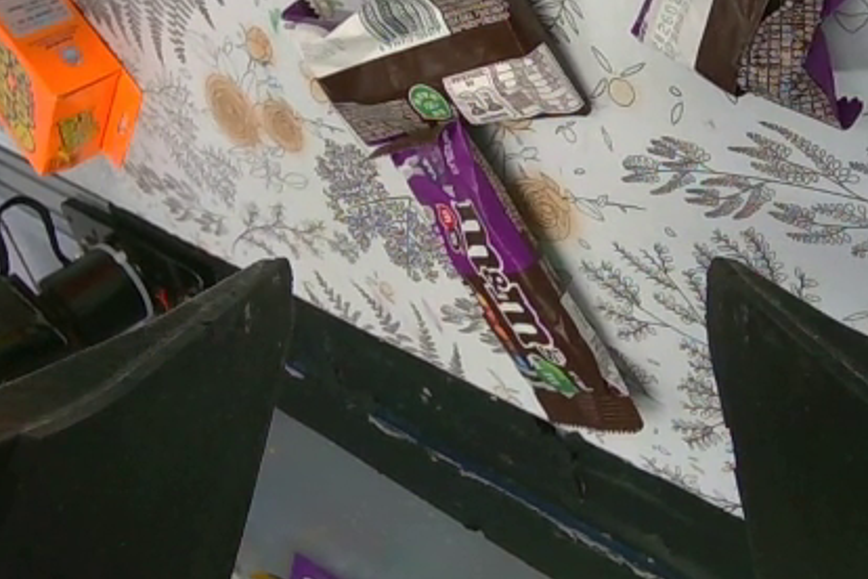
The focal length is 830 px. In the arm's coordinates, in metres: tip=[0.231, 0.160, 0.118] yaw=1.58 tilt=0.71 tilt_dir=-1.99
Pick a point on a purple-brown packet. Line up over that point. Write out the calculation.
Purple-brown packet: at (556, 349)
Spot straight below the gripper: (749, 64)
Gap right in the image ≈ -0.046 m
Gap up in the image ≈ -0.123 m
Image right, in the arm's axes = (cos(yaw), sin(yaw)) = (cos(1.58), sin(1.58)) = (-0.009, 1.000)
Image up, in the arm's axes = (-sin(yaw), cos(yaw)) = (-1.000, -0.009)
Move = gap right × image right + gap up × image up = -0.046 × (-0.009, 1.000) + (-0.123) × (-1.000, -0.009) = (0.123, -0.045) m
Goal = tip + move = (0.231, 0.160) + (0.123, -0.045) = (0.354, 0.115) m
Length of the move = √(0.123² + (-0.045)²) = 0.131 m
Lined up before moving (within 0.02 m)? 0.131 ≥ 0.02, so no
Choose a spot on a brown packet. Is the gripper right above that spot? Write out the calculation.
Brown packet: at (430, 49)
Spot straight below the gripper: (749, 64)
Gap right in the image ≈ -0.097 m
Gap up in the image ≈ -0.017 m
Image right, in the arm's axes = (cos(yaw), sin(yaw)) = (cos(1.58), sin(1.58)) = (-0.009, 1.000)
Image up, in the arm's axes = (-sin(yaw), cos(yaw)) = (-1.000, -0.009)
Move = gap right × image right + gap up × image up = -0.097 × (-0.009, 1.000) + (-0.017) × (-1.000, -0.009) = (0.018, -0.097) m
Goal = tip + move = (0.231, 0.160) + (0.018, -0.097) = (0.249, 0.063) m
Length of the move = √(0.018² + (-0.097)²) = 0.099 m
Lined up (within 0.02 m)? 0.099 ≥ 0.02, so no
